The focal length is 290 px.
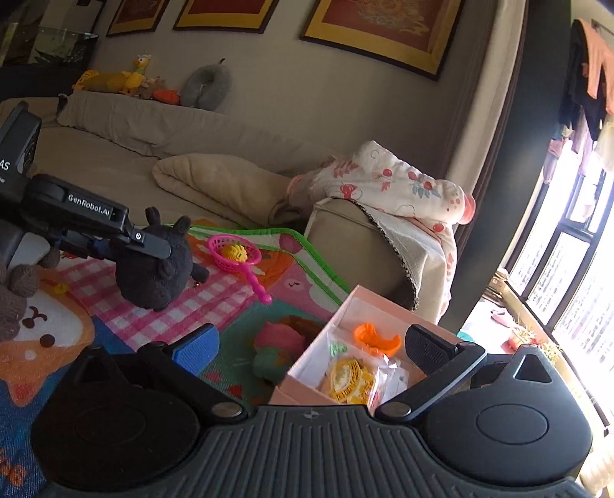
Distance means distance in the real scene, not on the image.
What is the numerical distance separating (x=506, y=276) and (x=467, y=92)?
9.184 feet

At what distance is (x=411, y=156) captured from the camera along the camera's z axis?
1176 millimetres

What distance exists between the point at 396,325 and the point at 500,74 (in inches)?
32.86

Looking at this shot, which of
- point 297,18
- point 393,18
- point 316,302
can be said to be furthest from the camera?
point 297,18

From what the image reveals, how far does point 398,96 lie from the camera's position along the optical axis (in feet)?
3.673

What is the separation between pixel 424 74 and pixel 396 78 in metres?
0.139

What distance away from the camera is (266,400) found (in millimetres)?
230

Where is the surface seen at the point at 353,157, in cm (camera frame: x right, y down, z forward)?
(8.9, -21.5, 57.8)

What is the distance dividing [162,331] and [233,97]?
4.578 ft

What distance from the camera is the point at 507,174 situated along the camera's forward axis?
78.9cm

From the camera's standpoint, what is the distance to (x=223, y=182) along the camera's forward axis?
2.368ft

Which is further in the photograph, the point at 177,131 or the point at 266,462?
the point at 177,131

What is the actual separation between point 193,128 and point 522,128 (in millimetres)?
1369

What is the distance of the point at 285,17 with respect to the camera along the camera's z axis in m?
1.108

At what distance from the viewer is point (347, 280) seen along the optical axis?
494 mm

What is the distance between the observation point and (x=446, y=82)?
1.028 m

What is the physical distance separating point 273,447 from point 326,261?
454 mm

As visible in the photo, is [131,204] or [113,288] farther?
[131,204]

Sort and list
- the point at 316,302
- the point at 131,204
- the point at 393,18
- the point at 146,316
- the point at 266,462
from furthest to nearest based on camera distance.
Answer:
the point at 393,18 → the point at 131,204 → the point at 316,302 → the point at 146,316 → the point at 266,462

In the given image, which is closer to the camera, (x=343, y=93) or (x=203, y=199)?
(x=203, y=199)

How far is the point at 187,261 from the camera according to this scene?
25.3 cm

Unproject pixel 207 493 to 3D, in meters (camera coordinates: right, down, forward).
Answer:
(-0.017, 0.039, 0.033)

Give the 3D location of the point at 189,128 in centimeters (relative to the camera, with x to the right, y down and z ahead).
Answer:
(-56.8, -60.7, 115.4)
